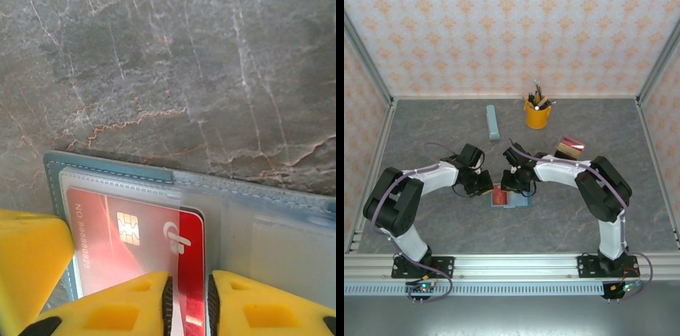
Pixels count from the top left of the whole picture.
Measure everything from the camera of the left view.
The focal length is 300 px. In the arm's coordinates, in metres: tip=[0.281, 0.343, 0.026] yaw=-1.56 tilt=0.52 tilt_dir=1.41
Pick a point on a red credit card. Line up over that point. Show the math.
Red credit card: pixel (132, 242)
Spot straight below the gripper: (191, 283)
Error right in the picture ≈ -0.022 m
Error up in the picture ≈ 0.009 m
Picture right, in the arm's axes = (cos(yaw), sin(yaw)) = (cos(-1.56), sin(-1.56)) = (0.011, -1.000)
Picture up, in the arm's axes = (-sin(yaw), cos(yaw)) = (1.000, 0.011)
Move = error right × picture right + error up × picture up = -0.022 × (0.011, -1.000) + 0.009 × (1.000, 0.011) = (0.009, 0.022) m
Target = tip + move = (0.281, 0.343) + (0.009, 0.022) = (0.290, 0.365) m
Distance to move = √(0.009² + 0.022²) = 0.024 m
Already lined up (within 0.02 m)? 0.024 ≥ 0.02, so no
